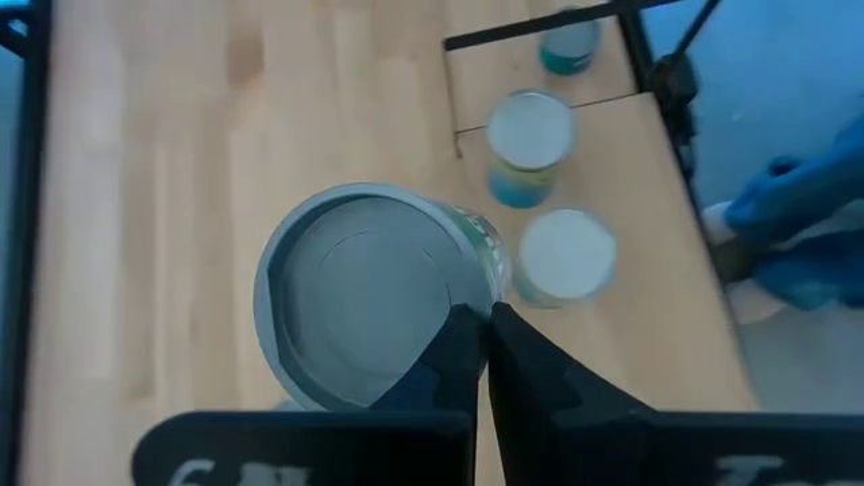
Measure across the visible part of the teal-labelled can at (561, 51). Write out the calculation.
Actual size ~ 6.3 cm
Edge pixels: (539, 56), (598, 44)
Size in pixels = sqrt((598 - 539)**2 + (56 - 44)**2) = 60 px
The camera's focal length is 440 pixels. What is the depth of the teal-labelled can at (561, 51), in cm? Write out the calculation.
Distance = focal length * actual size / size in pixels = 440 * 6.3 / 60 = 46.2 cm
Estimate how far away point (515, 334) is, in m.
0.086
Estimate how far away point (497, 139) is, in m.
0.336
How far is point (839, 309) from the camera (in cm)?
118.8
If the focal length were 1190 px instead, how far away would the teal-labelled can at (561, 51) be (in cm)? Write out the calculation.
Distance = focal length * actual size / size in pixels = 1190 * 6.3 / 60 = 125.0 cm
